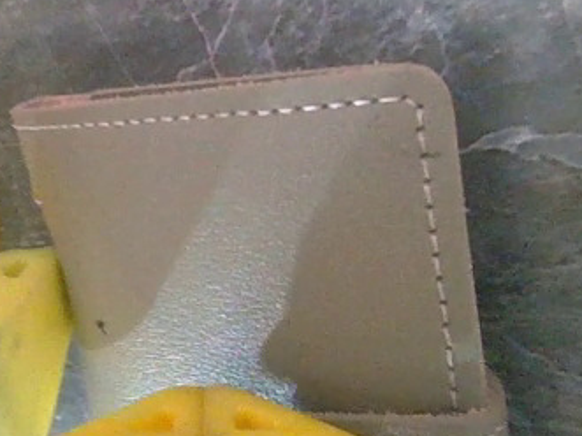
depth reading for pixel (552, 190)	9 centimeters
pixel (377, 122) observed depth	8 centimeters
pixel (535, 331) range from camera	10 centimeters
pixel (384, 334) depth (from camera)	9 centimeters
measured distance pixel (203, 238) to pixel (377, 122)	3 centimeters
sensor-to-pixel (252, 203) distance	9 centimeters
